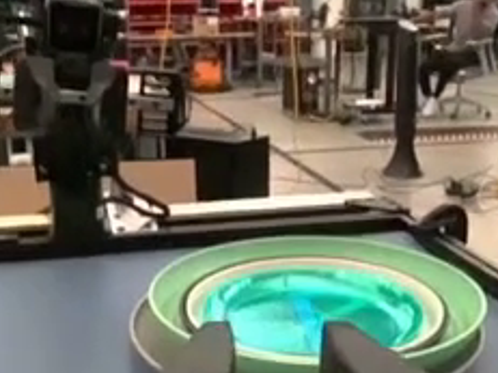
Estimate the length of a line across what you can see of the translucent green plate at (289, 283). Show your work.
Physical size ≈ 23.5 cm
Opposite edges: (151, 314), (483, 314)
Size in the image = 483 − 151 = 332 px
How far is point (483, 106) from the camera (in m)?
5.547
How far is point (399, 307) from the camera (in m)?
0.520
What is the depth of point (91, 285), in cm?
66.1
